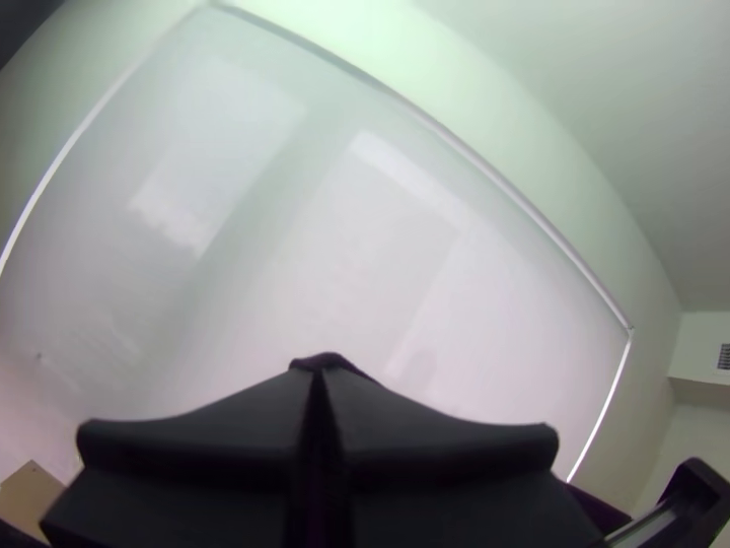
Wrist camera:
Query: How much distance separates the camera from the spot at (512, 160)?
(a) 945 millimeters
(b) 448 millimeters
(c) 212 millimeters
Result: (a) 945 millimeters
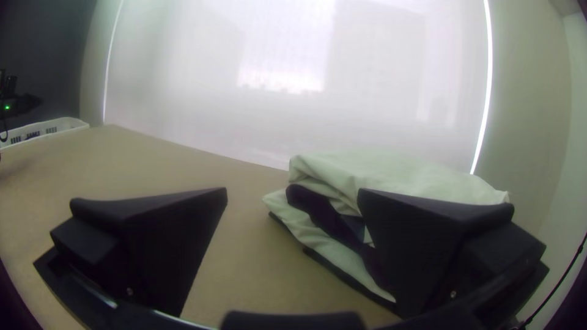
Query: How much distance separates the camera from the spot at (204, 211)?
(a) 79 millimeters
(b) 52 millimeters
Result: (a) 79 millimeters
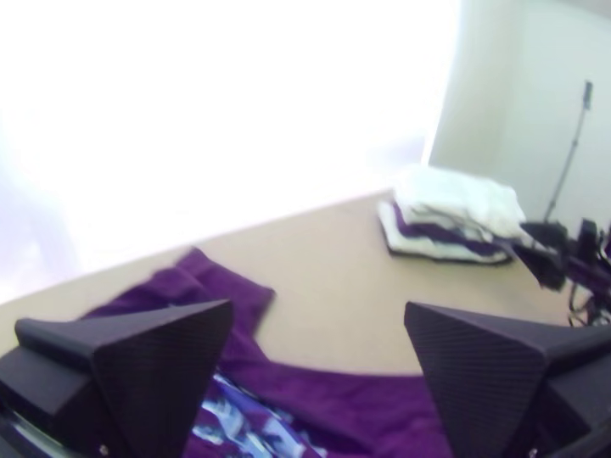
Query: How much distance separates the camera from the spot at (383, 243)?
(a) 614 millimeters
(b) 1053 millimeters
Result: (a) 614 millimeters
